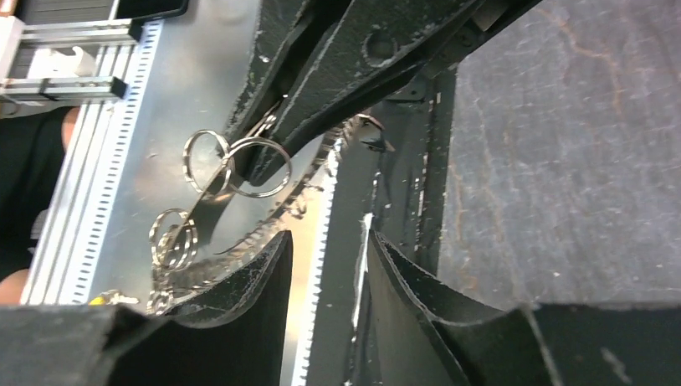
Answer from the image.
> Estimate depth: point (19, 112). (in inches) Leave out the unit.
30.5
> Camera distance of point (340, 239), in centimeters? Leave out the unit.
45.5
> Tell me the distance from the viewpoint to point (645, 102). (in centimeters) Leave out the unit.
41.5
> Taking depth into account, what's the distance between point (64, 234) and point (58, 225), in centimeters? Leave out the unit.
2.1
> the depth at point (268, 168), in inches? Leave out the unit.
5.1
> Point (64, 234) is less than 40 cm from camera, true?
Nope
